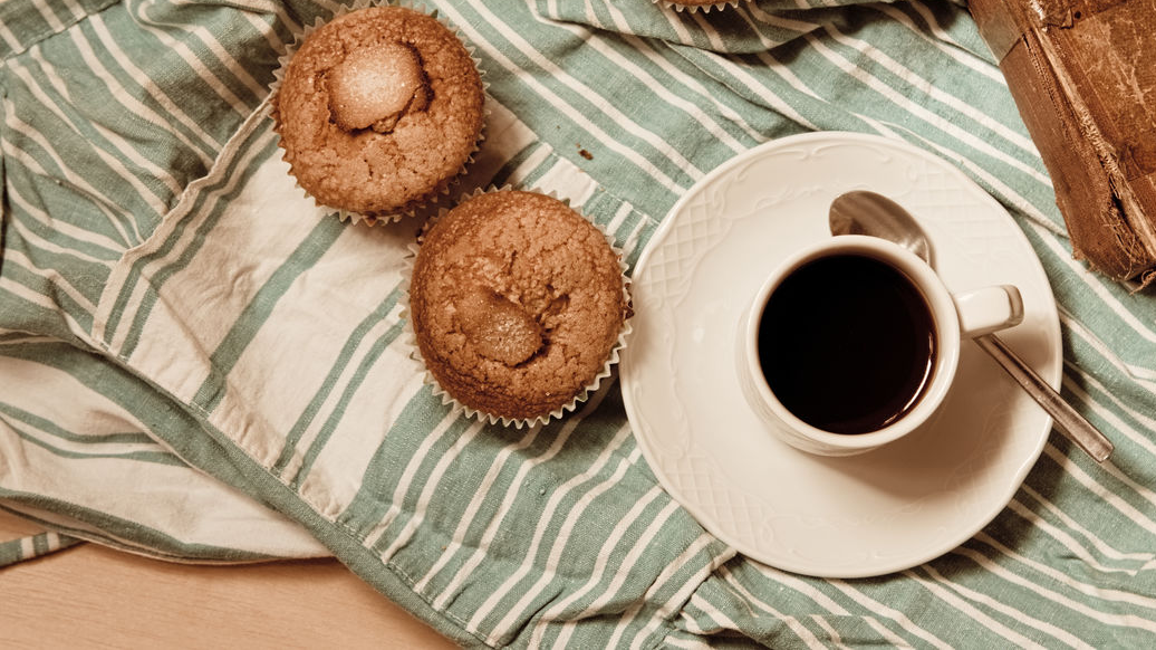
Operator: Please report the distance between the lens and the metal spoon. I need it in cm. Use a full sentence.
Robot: The metal spoon appears at a camera distance of 39.7 cm.
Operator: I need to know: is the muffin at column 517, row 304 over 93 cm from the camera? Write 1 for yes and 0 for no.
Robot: 0
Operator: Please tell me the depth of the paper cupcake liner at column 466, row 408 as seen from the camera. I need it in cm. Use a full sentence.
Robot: The distance between the lens and the paper cupcake liner at column 466, row 408 is 39.0 cm.
